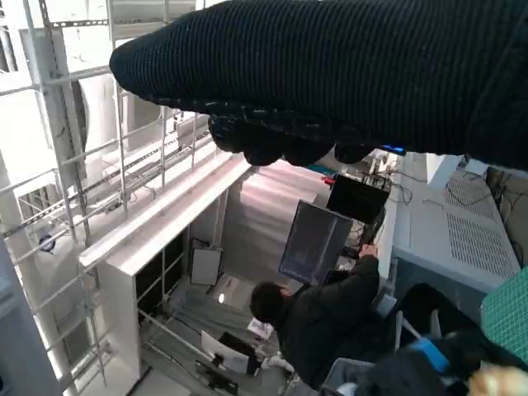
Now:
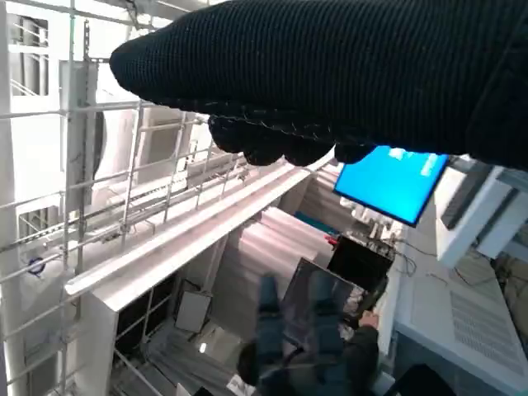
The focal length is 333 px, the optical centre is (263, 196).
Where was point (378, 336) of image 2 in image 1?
[378, 263]
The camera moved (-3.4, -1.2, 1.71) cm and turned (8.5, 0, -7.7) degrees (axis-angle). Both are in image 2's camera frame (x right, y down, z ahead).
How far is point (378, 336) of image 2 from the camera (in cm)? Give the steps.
In image 1: (378, 263)
Lens distortion: small
Corrected for the turn = (378, 263) rotated by (-8.5, 0, 7.7) degrees = (369, 332)
Shift in x = 369 - 378 = -9 px, too small to triangulate
Estimated depth ~ 145.1 cm
